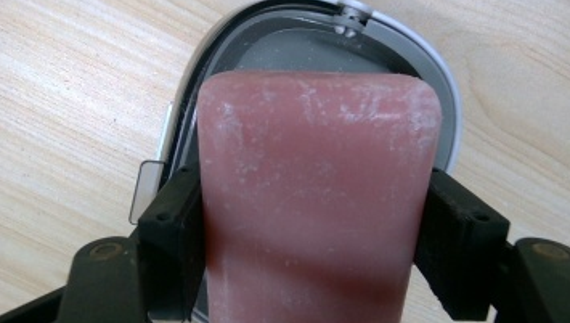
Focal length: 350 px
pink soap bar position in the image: (313,212)
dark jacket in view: no
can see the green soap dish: no
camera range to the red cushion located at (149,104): not in frame
